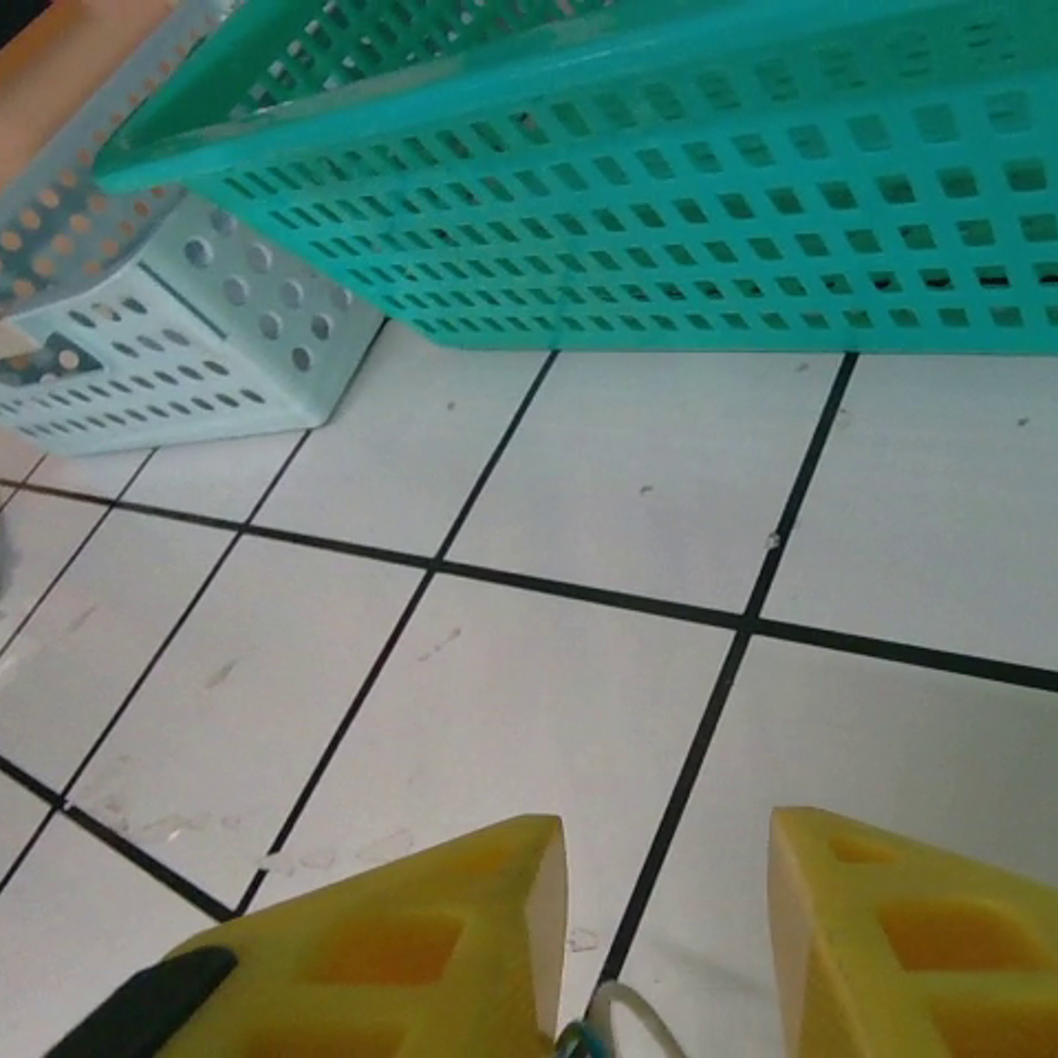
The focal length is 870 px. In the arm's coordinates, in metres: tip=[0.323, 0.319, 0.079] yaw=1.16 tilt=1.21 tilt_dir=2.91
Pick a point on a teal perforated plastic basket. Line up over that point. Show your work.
Teal perforated plastic basket: at (823, 201)
Going straight down, the gripper lands at: (846, 993)
Offset right in the picture ≈ 0.033 m, after correcting for the viewing angle (in raw pixels, the point is left of the landing spot)
Offset up in the picture ≈ 0.114 m
Picture right, in the arm's axes = (cos(yaw), sin(yaw)) = (cos(1.16), sin(1.16)) = (0.399, 0.917)
Picture up, in the arm's axes = (-sin(yaw), cos(yaw)) = (-0.917, 0.399)
Move = offset right * picture right + offset up * picture up = 0.033 * (0.399, 0.917) + 0.114 * (-0.917, 0.399) = (-0.091, 0.076) m
Target = tip + move = (0.323, 0.319) + (-0.091, 0.076) = (0.232, 0.395) m
Length of the move = sqrt((-0.091)^2 + 0.076^2) = 0.119 m
Lined up before moving (within 0.02 m)? 0.119 >= 0.02, so no
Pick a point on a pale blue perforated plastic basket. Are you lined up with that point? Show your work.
Pale blue perforated plastic basket: at (184, 331)
Going straight down, the gripper lands at: (846, 993)
Offset right in the picture ≈ -0.162 m
Offset up in the picture ≈ 0.191 m
Picture right, in the arm's axes = (cos(yaw), sin(yaw)) = (cos(1.16), sin(1.16)) = (0.399, 0.917)
Picture up, in the arm's axes = (-sin(yaw), cos(yaw)) = (-0.917, 0.399)
Move = offset right * picture right + offset up * picture up = -0.162 * (0.399, 0.917) + 0.191 * (-0.917, 0.399) = (-0.240, -0.072) m
Target = tip + move = (0.323, 0.319) + (-0.240, -0.072) = (0.083, 0.247) m
Length of the move = sqrt((-0.240)^2 + (-0.072)^2) = 0.251 m
Lined up (within 0.02 m)? 0.251 >= 0.02, so no
